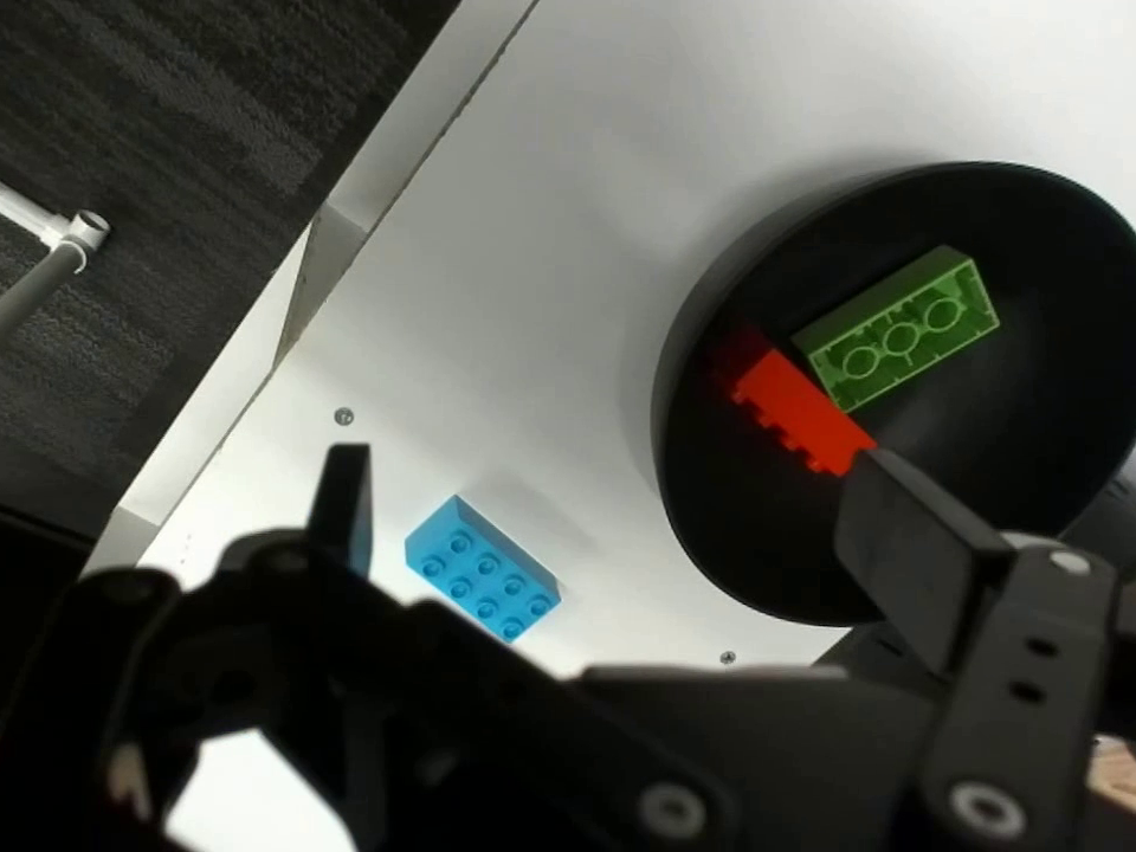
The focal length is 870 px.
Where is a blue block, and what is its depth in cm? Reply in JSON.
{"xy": [484, 569], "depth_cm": 37.1}
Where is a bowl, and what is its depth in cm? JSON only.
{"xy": [1063, 410], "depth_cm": 32.8}
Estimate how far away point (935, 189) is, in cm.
28.6
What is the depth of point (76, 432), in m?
1.192
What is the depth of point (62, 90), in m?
1.009
